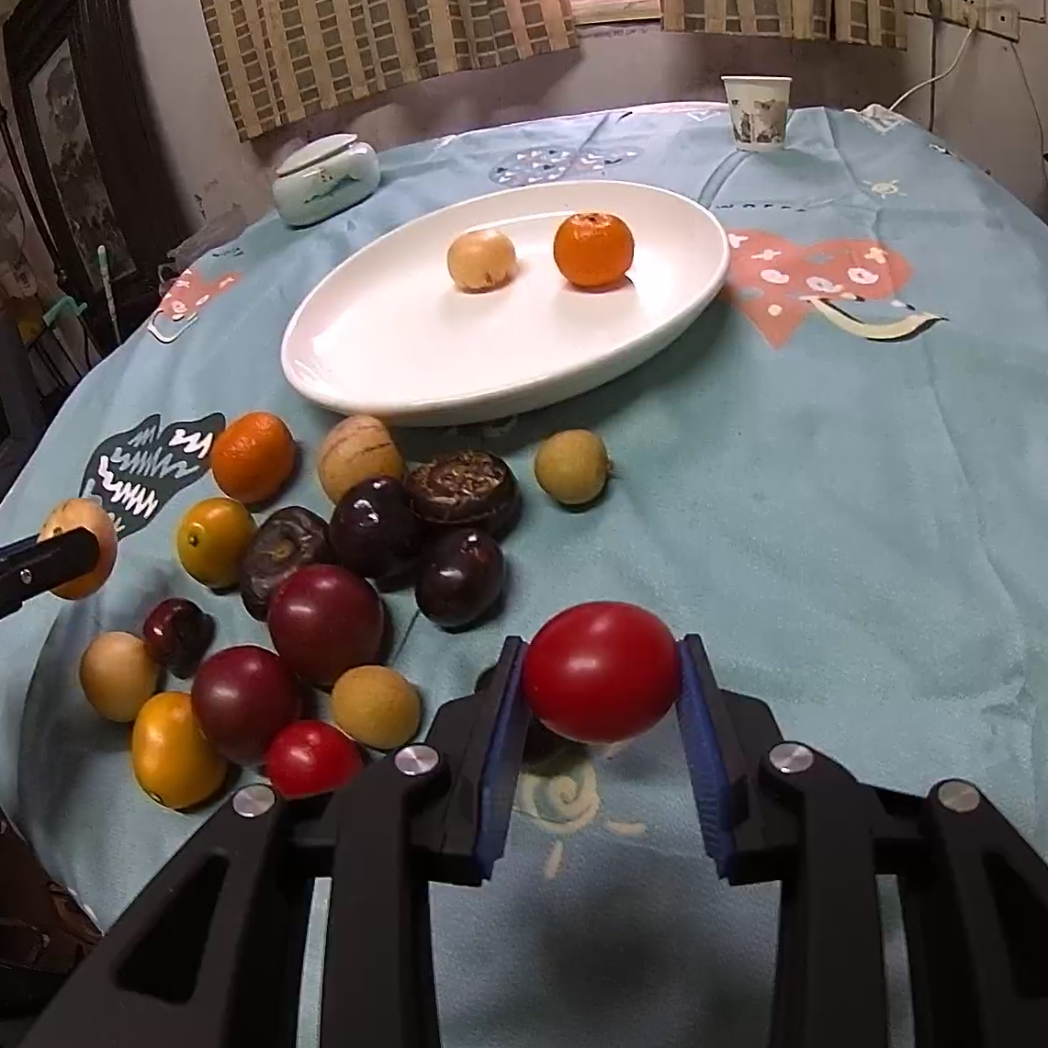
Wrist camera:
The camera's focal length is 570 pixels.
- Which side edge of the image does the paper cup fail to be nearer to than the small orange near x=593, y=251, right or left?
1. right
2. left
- 2
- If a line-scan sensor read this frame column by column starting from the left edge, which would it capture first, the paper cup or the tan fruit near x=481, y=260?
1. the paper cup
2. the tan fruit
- 2
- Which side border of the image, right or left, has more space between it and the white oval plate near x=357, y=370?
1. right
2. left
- 1
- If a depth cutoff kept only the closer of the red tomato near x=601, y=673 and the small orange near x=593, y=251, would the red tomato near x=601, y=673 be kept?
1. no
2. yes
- 2
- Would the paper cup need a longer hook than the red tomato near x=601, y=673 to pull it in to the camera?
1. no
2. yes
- 2
